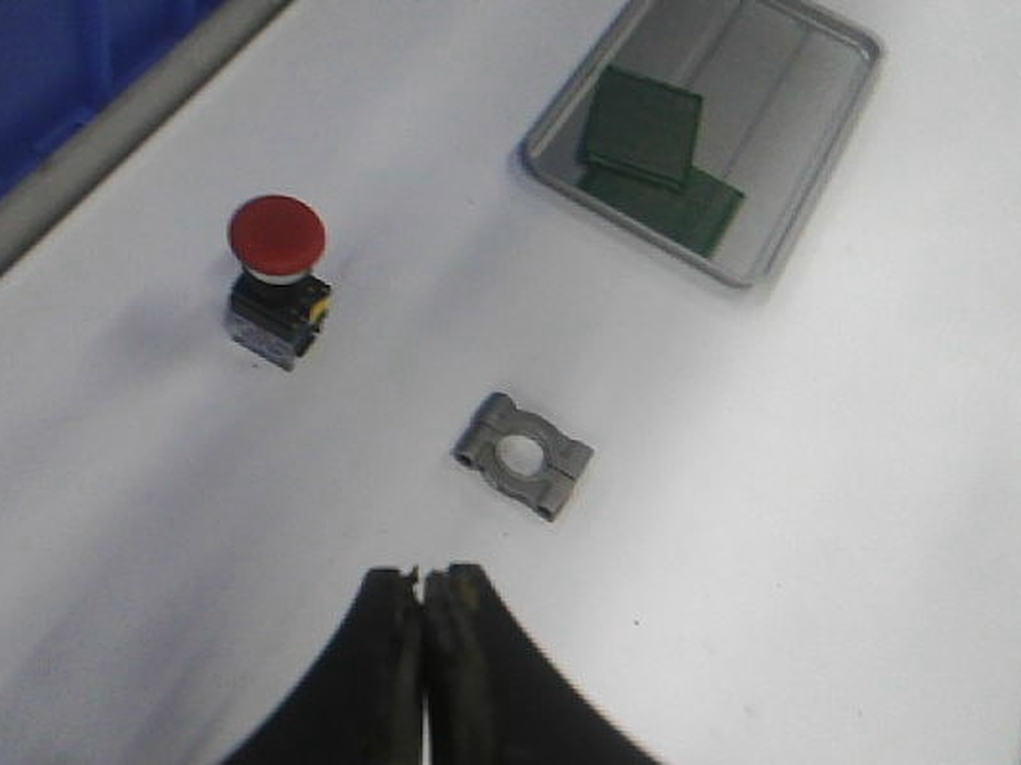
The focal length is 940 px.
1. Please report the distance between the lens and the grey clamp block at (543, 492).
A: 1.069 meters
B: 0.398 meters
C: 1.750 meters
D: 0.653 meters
B: 0.398 meters
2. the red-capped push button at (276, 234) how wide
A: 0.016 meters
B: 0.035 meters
B: 0.035 meters
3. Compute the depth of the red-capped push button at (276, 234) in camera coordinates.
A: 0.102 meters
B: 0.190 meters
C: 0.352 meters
C: 0.352 meters
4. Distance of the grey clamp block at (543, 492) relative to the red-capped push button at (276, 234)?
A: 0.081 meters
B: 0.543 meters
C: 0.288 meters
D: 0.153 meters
D: 0.153 meters
